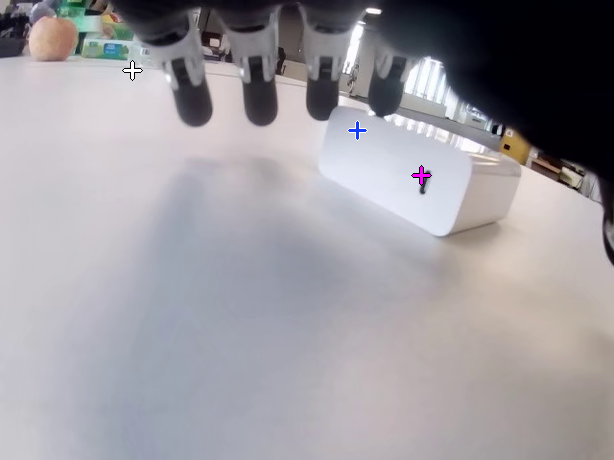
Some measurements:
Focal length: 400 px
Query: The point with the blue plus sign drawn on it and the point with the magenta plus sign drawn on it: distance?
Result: 0.032 m
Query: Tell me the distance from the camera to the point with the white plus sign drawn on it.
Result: 0.410 m
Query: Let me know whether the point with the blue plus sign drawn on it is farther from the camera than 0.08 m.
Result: yes
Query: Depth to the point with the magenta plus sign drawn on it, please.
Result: 0.132 m
